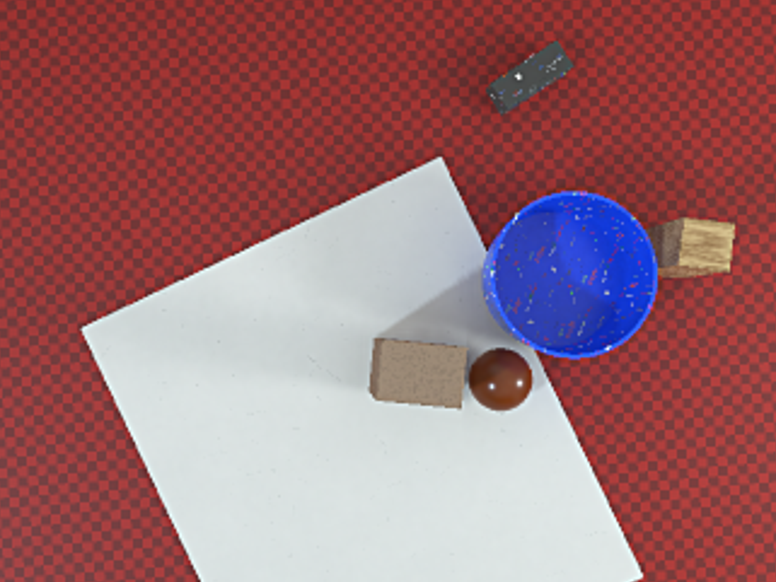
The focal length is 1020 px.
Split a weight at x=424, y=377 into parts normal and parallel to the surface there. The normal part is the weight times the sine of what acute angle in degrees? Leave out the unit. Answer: 90
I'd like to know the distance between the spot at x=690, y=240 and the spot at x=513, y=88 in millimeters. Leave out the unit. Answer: 210
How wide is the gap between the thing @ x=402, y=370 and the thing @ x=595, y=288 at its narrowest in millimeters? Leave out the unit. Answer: 43
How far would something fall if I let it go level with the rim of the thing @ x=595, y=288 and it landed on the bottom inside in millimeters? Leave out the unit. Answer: 78
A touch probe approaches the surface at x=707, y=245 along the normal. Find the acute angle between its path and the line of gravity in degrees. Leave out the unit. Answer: 0
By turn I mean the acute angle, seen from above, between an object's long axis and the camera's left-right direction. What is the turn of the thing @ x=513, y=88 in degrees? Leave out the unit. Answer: 33
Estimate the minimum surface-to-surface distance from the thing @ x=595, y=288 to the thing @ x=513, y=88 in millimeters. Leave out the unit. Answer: 92
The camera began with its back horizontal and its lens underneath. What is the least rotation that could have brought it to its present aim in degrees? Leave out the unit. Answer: 4
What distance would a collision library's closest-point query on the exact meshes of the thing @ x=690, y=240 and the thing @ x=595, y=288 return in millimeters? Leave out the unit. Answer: 7
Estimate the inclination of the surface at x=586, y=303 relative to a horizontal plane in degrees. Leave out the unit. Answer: 0
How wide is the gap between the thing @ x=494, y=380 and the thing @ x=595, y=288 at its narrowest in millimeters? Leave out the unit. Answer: 10
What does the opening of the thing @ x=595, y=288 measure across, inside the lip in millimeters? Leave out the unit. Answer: 134
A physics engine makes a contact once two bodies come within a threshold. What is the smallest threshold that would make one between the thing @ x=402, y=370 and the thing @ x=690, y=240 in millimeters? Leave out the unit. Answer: 185
